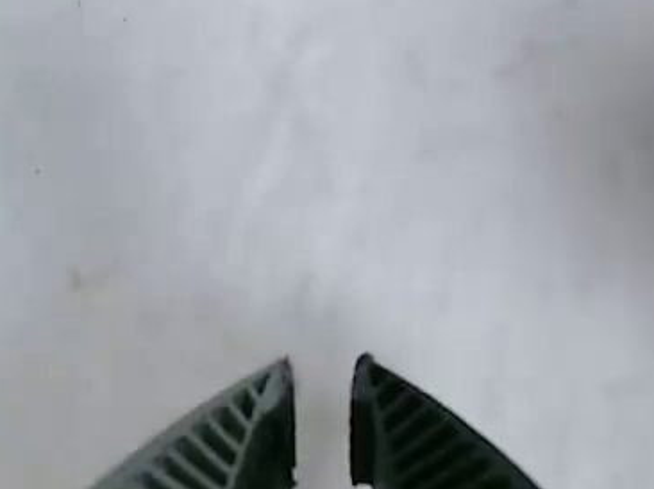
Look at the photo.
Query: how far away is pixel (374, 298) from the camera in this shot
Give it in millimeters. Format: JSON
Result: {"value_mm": 158}
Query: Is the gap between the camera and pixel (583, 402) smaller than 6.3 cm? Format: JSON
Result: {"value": false}
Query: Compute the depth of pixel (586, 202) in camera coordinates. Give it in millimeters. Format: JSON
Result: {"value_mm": 152}
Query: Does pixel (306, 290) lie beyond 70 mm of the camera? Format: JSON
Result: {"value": true}
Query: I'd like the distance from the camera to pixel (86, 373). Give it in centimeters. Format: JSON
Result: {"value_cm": 17.0}
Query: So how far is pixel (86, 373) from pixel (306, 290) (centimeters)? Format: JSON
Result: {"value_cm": 5.0}
